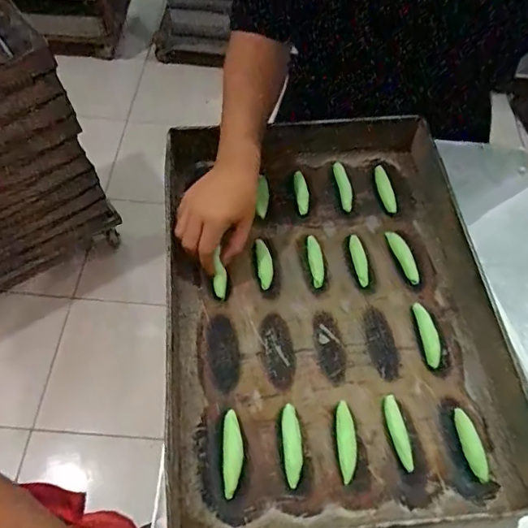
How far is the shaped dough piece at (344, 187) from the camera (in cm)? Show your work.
Edge pixels: (337, 161), (350, 212)
True size: about 7.5 cm
Size in the image = sqrt((350 - 337)^2 + (212 - 161)^2) = 53 px
Focal length: about 500 px
Depth = focal length * true size / size in the image = 500 * 7.5 / 53 = 70.8 cm
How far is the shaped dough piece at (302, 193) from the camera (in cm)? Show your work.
Edge pixels: (297, 170), (305, 215)
True size: about 6.5 cm
Size in the image = sqrt((305 - 297)^2 + (215 - 170)^2) = 46 px
Depth = focal length * true size / size in the image = 500 * 6.5 / 46 = 70.7 cm
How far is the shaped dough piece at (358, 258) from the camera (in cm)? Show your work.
Edge pixels: (352, 234), (367, 287)
True size: about 7.1 cm
Size in the image = sqrt((367 - 352)^2 + (287 - 234)^2) = 55 px
Depth = focal length * true size / size in the image = 500 * 7.1 / 55 = 64.5 cm
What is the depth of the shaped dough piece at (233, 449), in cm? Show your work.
Edge pixels: (231, 408), (230, 499)
True size: about 9.4 cm
Size in the image = sqrt((231 - 230)^2 + (499 - 408)^2) = 91 px
Depth = focal length * true size / size in the image = 500 * 9.4 / 91 = 51.6 cm
